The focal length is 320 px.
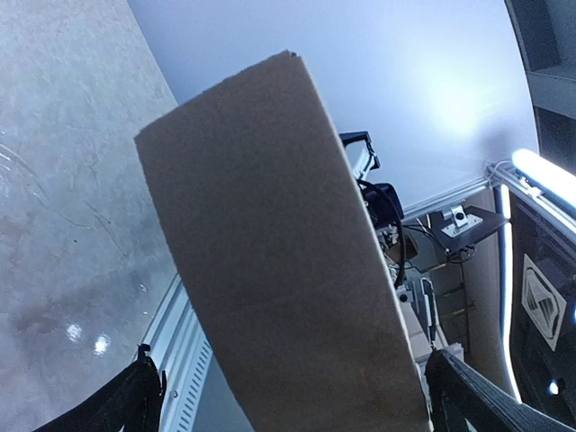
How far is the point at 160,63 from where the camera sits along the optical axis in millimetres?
718

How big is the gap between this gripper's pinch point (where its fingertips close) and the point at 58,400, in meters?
0.271

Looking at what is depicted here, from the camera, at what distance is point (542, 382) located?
120.82 inches

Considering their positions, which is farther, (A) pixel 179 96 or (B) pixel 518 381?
(B) pixel 518 381

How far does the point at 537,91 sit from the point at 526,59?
13.16 inches

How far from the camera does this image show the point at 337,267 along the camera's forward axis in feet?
0.282

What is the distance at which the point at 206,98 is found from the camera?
89mm

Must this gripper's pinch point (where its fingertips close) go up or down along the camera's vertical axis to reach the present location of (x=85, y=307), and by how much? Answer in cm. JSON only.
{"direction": "down", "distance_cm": 4.9}

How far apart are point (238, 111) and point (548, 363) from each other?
4.960 metres

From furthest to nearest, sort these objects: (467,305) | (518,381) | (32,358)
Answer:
(467,305) → (518,381) → (32,358)

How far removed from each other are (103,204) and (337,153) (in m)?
0.391

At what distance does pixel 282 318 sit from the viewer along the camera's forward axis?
0.292 ft

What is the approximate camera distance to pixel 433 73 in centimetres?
71.4

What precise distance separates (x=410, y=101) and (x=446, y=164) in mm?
215

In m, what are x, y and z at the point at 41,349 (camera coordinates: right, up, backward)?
(-0.231, -0.124, -0.216)

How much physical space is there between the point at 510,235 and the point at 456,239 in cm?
347.4

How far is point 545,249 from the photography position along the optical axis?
303.6 centimetres

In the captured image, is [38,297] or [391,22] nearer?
[38,297]

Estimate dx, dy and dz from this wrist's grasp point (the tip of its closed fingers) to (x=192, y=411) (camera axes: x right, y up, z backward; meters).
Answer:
(-0.134, -0.216, -0.271)

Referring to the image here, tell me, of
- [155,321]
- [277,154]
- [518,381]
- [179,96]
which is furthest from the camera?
[518,381]

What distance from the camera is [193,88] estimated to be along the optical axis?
748 mm

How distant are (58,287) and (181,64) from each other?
0.652 meters

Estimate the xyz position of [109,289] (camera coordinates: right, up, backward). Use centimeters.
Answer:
(-21.6, -8.7, -33.4)

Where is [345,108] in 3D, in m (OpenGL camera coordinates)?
(0.142, 0.274, -0.767)

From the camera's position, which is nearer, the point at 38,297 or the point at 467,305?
the point at 38,297

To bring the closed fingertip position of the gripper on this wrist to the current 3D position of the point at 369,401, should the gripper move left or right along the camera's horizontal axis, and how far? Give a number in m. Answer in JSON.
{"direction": "right", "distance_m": 0.024}

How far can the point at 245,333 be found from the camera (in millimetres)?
91
